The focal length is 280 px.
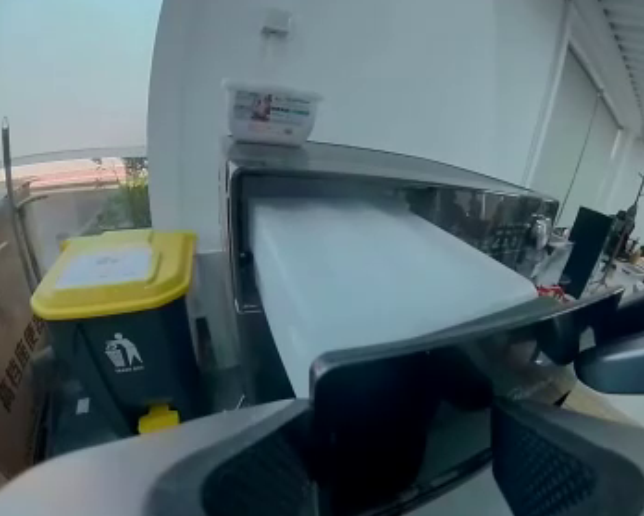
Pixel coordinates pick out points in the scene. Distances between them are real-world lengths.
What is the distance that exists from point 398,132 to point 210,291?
1.000 m

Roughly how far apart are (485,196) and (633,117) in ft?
18.234

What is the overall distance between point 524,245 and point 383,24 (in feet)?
3.484

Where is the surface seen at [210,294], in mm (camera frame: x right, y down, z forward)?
(-373, 119, 935)

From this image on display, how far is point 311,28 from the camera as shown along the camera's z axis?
84.7 cm

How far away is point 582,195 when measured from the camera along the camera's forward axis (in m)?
2.825

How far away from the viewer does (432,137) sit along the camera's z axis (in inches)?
49.09

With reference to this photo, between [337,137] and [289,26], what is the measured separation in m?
0.440

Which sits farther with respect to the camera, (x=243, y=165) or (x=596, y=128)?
(x=596, y=128)

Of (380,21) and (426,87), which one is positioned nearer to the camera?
(380,21)

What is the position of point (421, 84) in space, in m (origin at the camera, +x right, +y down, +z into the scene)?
(0.408, -0.803, 1.094)

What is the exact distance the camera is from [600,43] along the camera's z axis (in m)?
1.417

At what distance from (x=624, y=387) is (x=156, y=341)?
782 millimetres

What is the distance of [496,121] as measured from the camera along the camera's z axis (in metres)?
1.379

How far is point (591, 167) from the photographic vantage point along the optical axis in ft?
8.743

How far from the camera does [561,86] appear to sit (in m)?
1.717

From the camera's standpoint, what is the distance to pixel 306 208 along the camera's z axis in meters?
0.242

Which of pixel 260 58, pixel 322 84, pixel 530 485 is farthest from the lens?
pixel 322 84

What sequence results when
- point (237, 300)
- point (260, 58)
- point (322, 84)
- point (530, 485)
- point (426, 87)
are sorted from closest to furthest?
point (530, 485), point (237, 300), point (260, 58), point (322, 84), point (426, 87)

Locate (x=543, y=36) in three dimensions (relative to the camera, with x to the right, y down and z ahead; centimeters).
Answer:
(139.4, -159.8, 122.0)

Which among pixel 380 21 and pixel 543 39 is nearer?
pixel 380 21

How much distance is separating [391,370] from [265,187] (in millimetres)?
206

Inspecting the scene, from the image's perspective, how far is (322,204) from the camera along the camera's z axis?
0.256m
